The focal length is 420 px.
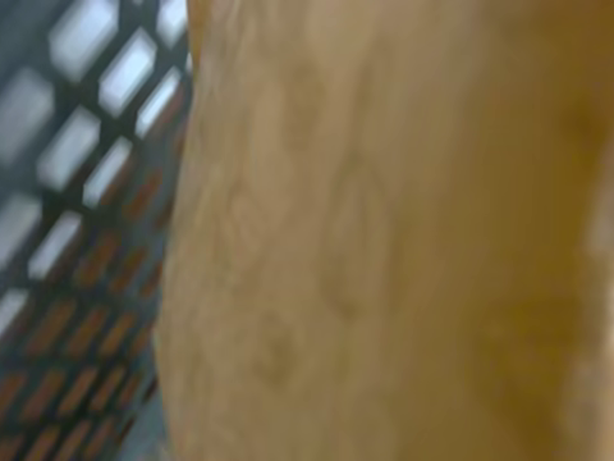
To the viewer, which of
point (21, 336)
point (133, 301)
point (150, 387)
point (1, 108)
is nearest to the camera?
point (1, 108)

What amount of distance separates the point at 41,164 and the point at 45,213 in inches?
0.83

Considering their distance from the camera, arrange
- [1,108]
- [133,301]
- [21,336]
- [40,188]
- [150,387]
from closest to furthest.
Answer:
[1,108] → [40,188] → [21,336] → [133,301] → [150,387]

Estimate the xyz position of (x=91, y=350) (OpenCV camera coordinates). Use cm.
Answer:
(-11.2, 6.2, 22.0)

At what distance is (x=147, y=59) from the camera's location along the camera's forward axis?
166 mm

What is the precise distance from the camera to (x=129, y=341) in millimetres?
245

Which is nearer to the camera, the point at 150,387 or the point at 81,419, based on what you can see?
the point at 81,419

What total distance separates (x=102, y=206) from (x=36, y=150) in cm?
4.2

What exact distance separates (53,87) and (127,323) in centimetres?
13.8

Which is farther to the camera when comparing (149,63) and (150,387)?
(150,387)

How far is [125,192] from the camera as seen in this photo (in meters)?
0.19

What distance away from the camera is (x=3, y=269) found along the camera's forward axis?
15.8 centimetres

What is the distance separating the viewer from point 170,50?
0.17m

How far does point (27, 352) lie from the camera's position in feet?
0.61

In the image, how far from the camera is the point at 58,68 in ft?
0.45

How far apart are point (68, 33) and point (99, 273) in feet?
0.35

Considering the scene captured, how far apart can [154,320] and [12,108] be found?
0.497 feet

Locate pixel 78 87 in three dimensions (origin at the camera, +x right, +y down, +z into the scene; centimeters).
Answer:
(-7.9, -4.9, 14.7)

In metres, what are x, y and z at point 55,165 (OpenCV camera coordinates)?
(-0.091, -0.023, 0.155)

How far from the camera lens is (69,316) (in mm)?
197

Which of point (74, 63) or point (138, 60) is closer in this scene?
point (74, 63)

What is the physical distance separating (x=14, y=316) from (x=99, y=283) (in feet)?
0.12

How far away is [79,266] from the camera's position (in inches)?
7.41
